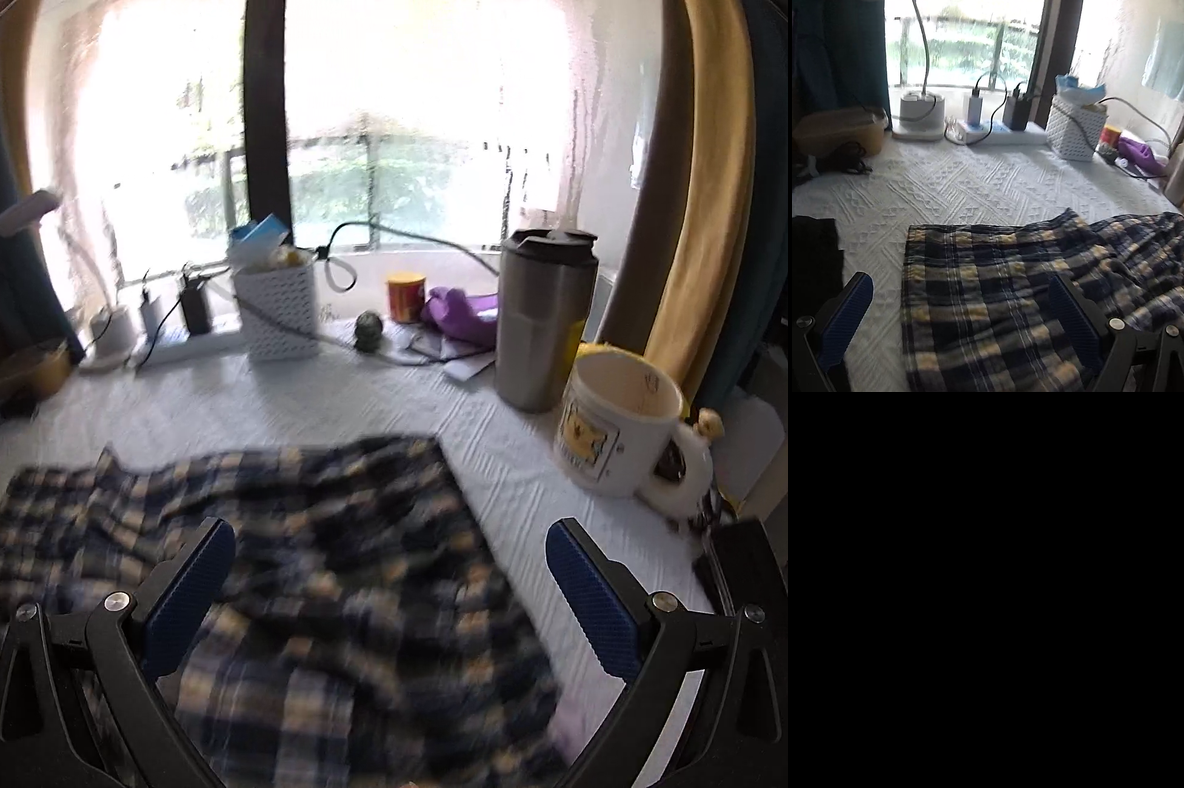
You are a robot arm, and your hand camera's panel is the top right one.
Depth reading at the white quilted cover at pixel column 963, row 188? Tell me briefly.
Around 12 in.
For this image, determine the depth of the spot at pixel column 818, row 206. Tell me briefly.
Around 9 in.
The spot at pixel column 1021, row 379 — depth? Tell me briefly.
Estimated at 5 in.
please estimate depth for the spot at pixel column 978, row 193
Tell me briefly.
Approximately 12 in.
